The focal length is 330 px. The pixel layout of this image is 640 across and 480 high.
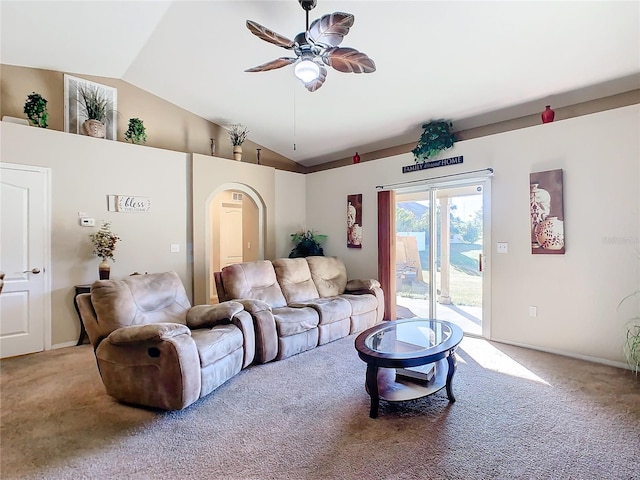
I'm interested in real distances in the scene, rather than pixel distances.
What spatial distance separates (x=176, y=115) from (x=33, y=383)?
3.98 m

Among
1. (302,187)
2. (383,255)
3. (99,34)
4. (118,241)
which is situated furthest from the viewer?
(302,187)

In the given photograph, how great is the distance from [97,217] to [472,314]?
5093 millimetres

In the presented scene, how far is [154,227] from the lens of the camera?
4684 millimetres

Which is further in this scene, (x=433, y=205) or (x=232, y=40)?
(x=433, y=205)

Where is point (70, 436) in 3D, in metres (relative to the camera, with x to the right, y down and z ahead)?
(-1.62, 1.28, 2.13)

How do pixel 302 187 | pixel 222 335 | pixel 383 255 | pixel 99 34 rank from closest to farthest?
1. pixel 222 335
2. pixel 99 34
3. pixel 383 255
4. pixel 302 187

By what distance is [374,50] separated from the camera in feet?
11.0

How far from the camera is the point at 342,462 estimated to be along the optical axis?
187 cm

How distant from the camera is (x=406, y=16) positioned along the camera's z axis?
290 centimetres

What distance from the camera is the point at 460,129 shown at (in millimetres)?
4574

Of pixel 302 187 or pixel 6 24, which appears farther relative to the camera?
pixel 302 187

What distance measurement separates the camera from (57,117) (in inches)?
164

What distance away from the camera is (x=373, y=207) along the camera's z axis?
5.39 m

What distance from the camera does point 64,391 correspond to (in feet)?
9.08

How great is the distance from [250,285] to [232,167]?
239 centimetres

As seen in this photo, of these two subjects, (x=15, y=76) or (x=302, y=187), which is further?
(x=302, y=187)

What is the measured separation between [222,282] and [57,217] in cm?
211

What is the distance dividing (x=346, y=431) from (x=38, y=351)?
12.4 ft

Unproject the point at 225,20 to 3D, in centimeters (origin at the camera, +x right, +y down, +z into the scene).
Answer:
(-95, -221, 329)

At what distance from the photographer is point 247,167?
5.67 meters

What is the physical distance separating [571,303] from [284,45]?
150 inches

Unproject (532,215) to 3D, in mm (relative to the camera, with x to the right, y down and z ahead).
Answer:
(2431, -280, 3744)
